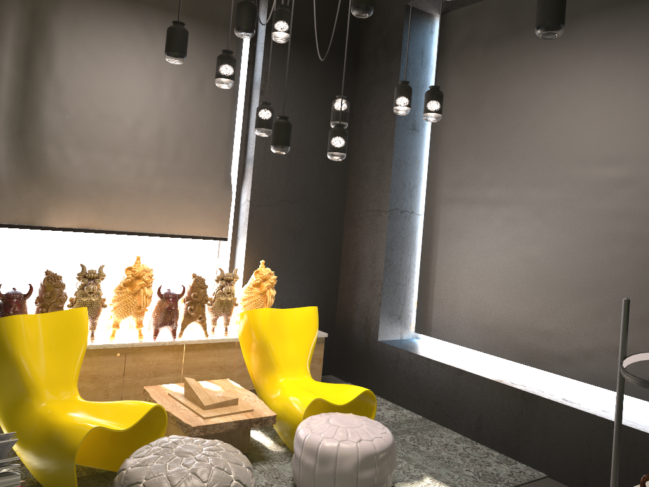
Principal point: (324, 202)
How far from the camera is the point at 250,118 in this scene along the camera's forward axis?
5367 millimetres

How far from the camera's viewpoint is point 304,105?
5.53m

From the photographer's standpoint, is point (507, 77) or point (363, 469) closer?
point (363, 469)

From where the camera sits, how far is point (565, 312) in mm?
4178

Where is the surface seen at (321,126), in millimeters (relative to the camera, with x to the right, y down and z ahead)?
(-29, -769, 5651)

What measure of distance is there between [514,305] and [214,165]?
2.91 meters

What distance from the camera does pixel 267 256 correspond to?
17.5 feet

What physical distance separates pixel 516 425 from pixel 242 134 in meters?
3.41

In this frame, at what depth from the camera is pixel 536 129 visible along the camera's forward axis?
178 inches

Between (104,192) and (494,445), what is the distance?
11.9 feet

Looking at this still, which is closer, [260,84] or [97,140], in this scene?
[97,140]

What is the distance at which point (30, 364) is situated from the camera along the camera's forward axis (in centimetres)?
312

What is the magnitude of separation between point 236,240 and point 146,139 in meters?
1.25

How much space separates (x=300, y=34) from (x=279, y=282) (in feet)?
7.96

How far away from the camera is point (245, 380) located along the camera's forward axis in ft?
15.7

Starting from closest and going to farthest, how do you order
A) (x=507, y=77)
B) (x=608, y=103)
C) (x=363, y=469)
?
1. (x=363, y=469)
2. (x=608, y=103)
3. (x=507, y=77)

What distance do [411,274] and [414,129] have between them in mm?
1411

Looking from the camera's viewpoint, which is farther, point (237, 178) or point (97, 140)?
point (237, 178)

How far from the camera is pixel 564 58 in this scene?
4381mm

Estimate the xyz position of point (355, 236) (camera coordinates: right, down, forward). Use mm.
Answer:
(310, 343, 5657)

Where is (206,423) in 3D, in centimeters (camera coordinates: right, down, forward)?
(-70, 130, 330)

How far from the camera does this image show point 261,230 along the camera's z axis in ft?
17.3

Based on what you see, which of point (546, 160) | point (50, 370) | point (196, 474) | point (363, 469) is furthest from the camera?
point (546, 160)
